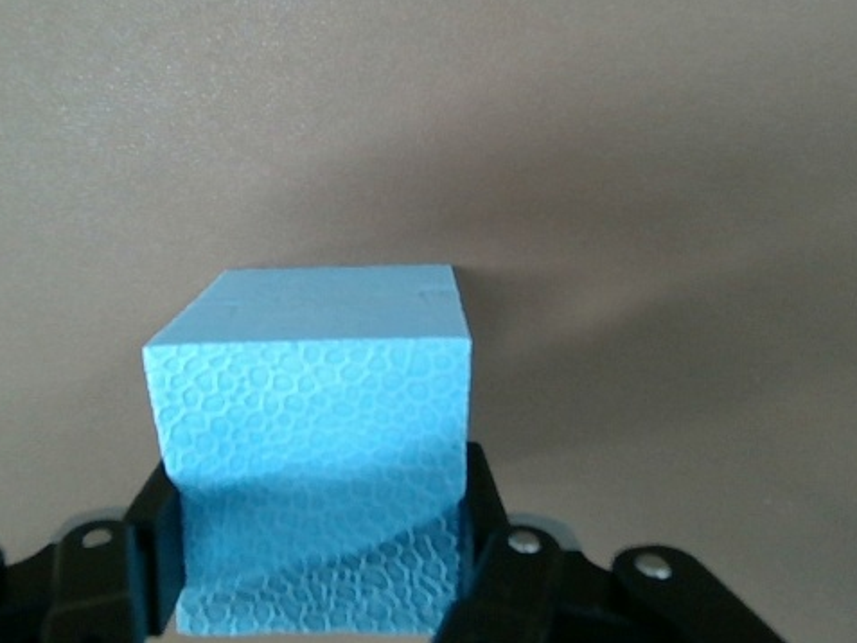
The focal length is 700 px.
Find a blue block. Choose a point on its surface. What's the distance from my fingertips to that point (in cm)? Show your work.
Where the fingertips would meet: pixel (332, 475), depth ≈ 16.4 cm
Blue block: pixel (308, 385), depth ≈ 12.9 cm
Forward = object depth - fingertip depth = 12.9 - 16.4 = -3.5 cm
Right of the fingertips ≈ -0.2 cm
Down from the fingertips ≈ -2.9 cm
Straight-line distance = √(forward² + right² + down²) = √((-3.5)² + (-0.2)² + (-2.9)²) = 4.5 cm
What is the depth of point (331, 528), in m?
0.135
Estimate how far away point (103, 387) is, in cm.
19.1
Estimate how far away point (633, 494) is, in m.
0.190
